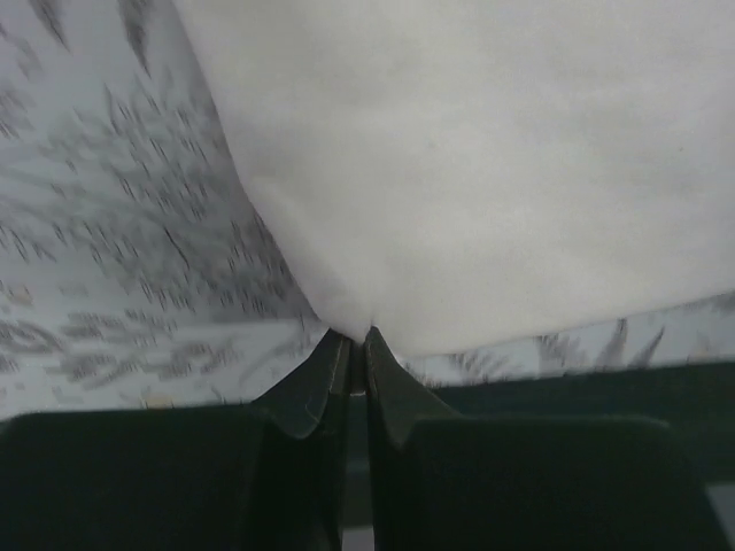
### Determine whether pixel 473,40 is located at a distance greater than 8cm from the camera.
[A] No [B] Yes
B

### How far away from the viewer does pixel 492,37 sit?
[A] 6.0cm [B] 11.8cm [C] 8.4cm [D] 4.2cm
B

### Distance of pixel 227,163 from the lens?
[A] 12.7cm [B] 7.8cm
A

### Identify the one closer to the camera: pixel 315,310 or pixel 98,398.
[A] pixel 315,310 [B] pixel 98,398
A

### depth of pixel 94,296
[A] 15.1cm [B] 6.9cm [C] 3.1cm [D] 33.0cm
A

